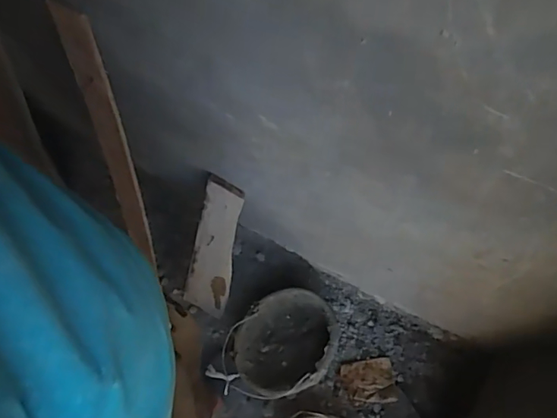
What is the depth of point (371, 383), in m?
1.206
